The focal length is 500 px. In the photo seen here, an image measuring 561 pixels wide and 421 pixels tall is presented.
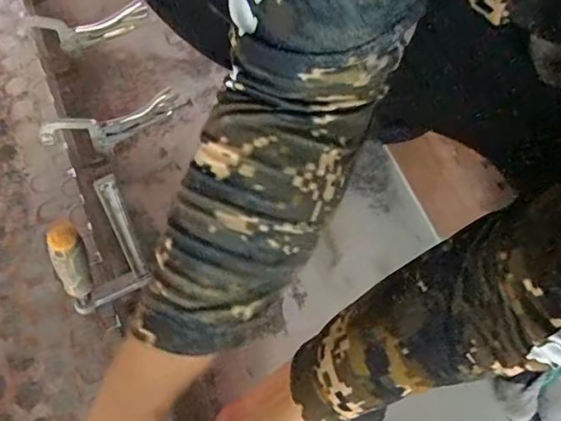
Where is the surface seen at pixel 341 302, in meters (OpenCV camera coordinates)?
(0.074, 0.111, 0.607)

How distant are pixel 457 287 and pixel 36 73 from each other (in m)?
0.508

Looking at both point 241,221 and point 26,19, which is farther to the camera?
point 26,19

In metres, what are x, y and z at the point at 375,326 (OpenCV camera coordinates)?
(0.070, 0.086, 0.371)

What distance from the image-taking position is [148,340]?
0.293 meters

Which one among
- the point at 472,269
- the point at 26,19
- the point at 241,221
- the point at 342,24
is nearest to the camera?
the point at 342,24

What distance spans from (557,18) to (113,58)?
0.571 metres

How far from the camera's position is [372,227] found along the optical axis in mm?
637

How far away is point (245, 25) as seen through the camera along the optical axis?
0.294 metres

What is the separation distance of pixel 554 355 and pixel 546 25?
195 mm

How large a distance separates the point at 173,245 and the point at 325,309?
333 mm

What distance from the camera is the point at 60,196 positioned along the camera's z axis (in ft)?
1.688

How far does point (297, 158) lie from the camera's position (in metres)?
0.307

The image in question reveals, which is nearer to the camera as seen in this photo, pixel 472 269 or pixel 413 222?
pixel 472 269

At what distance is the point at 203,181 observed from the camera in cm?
30.6

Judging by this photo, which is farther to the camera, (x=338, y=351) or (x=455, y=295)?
(x=338, y=351)

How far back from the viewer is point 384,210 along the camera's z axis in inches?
25.22

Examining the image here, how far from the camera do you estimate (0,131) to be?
1.759 ft

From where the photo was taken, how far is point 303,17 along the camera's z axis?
0.260 m

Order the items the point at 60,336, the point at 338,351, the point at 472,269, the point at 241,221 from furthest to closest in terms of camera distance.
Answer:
1. the point at 60,336
2. the point at 338,351
3. the point at 472,269
4. the point at 241,221

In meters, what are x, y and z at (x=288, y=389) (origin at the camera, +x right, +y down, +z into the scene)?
(0.007, 0.149, 0.417)

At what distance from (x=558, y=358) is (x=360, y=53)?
0.222m
